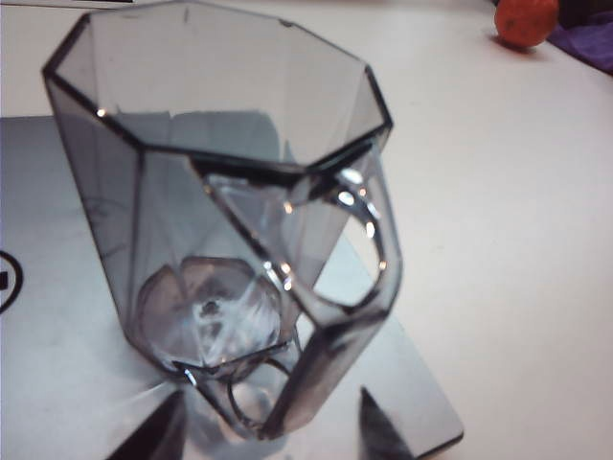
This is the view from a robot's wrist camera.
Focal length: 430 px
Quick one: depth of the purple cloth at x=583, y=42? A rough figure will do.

About 63 centimetres.

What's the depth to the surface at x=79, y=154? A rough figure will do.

About 10 centimetres.

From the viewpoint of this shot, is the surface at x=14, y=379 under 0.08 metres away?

No.

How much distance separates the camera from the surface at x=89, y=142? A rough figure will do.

About 9 centimetres.

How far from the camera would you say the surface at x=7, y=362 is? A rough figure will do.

About 14 centimetres.

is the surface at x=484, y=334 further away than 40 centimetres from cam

No.

